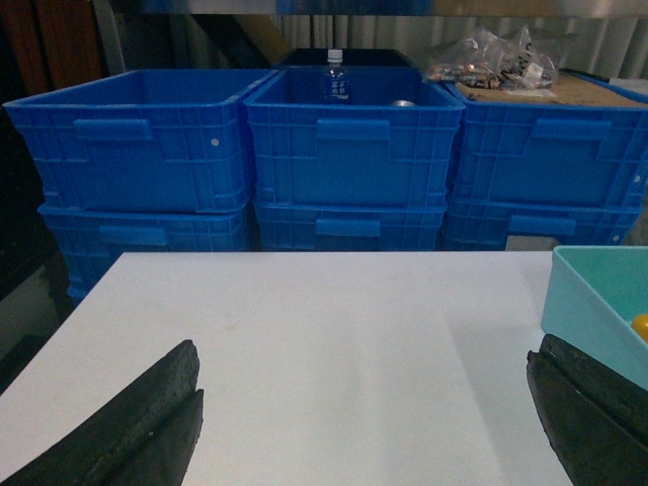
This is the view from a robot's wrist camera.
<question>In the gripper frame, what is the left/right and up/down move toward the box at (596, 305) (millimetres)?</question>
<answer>In the gripper's own frame, pointing the fingers straight at the box at (596, 305) calls for a shift of 224 mm to the right and 153 mm down.</answer>
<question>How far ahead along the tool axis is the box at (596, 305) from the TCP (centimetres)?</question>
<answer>The box at (596, 305) lies ahead of the gripper tips, along the gripper axis, by 21.0 cm.</answer>
